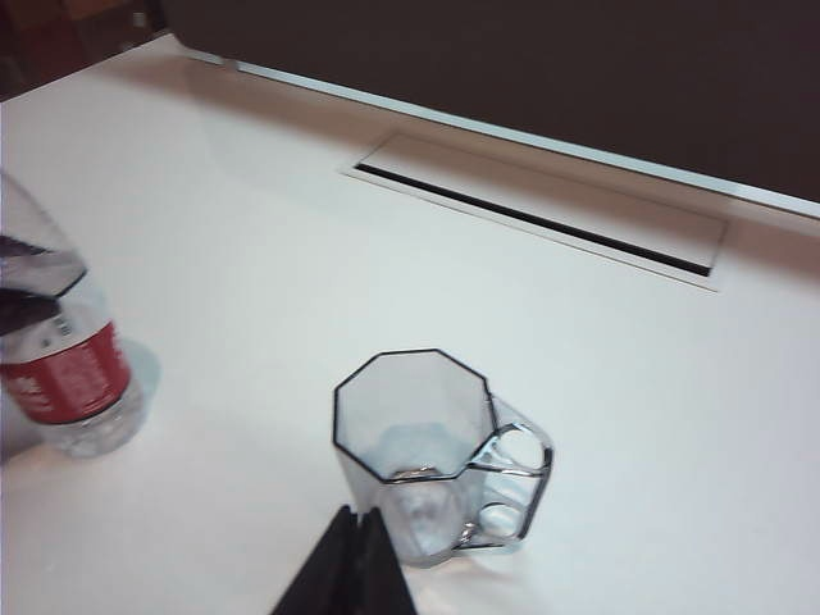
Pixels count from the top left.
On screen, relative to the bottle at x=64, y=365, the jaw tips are lower.
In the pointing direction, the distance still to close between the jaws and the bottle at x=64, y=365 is 19 cm.
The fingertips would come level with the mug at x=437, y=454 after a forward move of 20 cm.
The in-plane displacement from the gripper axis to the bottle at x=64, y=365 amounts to 19 cm to the left and 12 cm down.
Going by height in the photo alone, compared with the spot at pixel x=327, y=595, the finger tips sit higher.
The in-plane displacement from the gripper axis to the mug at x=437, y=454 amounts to 2 cm to the right and 19 cm down.
